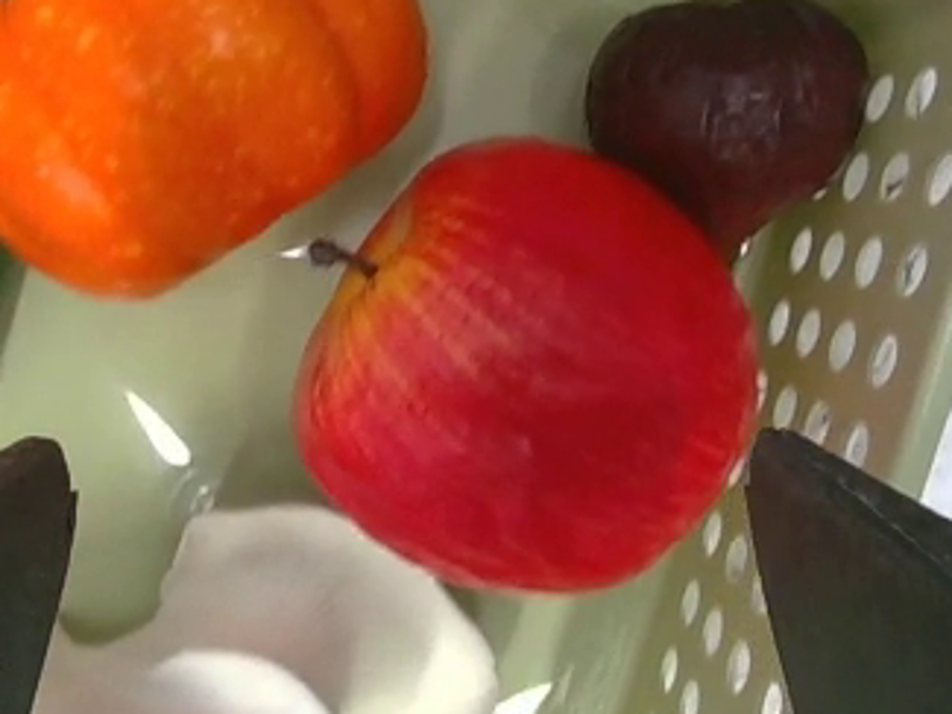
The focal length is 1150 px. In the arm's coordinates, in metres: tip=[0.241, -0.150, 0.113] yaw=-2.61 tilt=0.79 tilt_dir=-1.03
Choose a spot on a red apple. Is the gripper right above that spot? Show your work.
Red apple: pixel (525, 387)
Spot straight below the gripper: (414, 428)
Offset right in the image ≈ 0.017 m
Offset up in the image ≈ 0.006 m
Image right, in the arm's axes = (cos(yaw), sin(yaw)) = (cos(-2.61), sin(-2.61)) = (-0.862, -0.507)
Image up, in the arm's axes = (-sin(yaw), cos(yaw)) = (0.507, -0.862)
Move = offset right * image right + offset up * image up = 0.017 * (-0.862, -0.507) + 0.006 * (0.507, -0.862) = (-0.012, -0.014) m
Target = tip + move = (0.241, -0.150) + (-0.012, -0.014) = (0.229, -0.164) m
Length of the move = sqrt((-0.012)^2 + (-0.014)^2) = 0.018 m
Lined up (within 0.02 m)? 0.018 < 0.02, so yes
